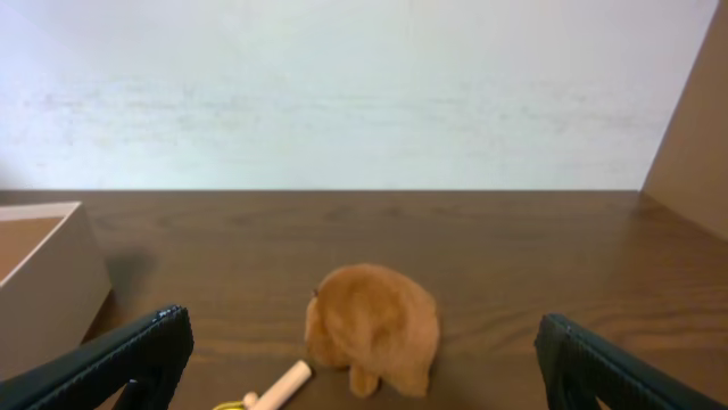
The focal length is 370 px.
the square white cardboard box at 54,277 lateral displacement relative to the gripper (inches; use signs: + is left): 9.7
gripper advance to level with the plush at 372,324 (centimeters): 13.3
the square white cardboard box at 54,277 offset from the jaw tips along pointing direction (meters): 0.167
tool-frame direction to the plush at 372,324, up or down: down
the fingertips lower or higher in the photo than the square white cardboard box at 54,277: lower
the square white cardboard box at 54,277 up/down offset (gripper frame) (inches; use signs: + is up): -4.1
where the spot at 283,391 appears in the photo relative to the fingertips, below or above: below
